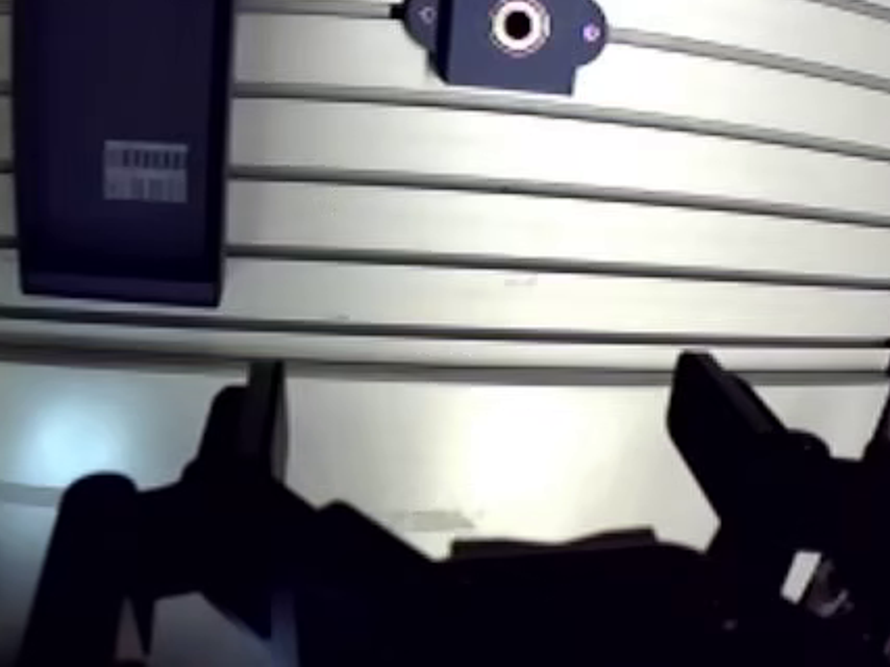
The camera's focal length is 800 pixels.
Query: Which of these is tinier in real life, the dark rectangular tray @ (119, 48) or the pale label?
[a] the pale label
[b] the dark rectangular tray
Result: a
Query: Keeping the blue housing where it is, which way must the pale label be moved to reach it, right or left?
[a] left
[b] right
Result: b
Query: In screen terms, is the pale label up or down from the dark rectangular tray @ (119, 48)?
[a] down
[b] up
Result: a
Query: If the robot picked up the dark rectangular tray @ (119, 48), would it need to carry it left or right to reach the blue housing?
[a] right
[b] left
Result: a
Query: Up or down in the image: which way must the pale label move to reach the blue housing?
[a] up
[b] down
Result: a
